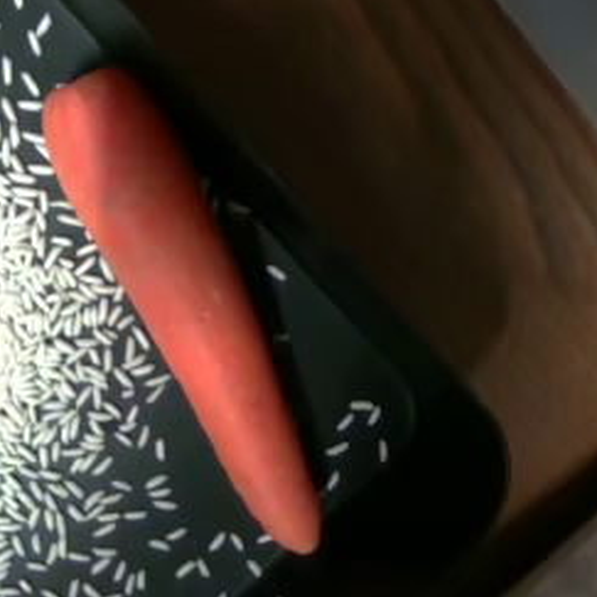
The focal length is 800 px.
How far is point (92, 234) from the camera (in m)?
0.193
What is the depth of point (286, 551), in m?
0.232
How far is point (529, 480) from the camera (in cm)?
24.8
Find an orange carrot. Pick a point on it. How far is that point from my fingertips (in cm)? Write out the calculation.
Where the fingertips would meet: at (270, 499), depth: about 9.5 cm
Orange carrot: at (121, 168), depth: about 18.2 cm
Forward = object depth - fingertip depth = 18.2 - 9.5 = 8.7 cm
Right of the fingertips: about -3.5 cm
Down from the fingertips: about -4.5 cm
Straight-line distance = sqrt(forward^2 + right^2 + down^2) = sqrt(8.7^2 + (-3.5)^2 + (-4.5)^2) = 10.4 cm
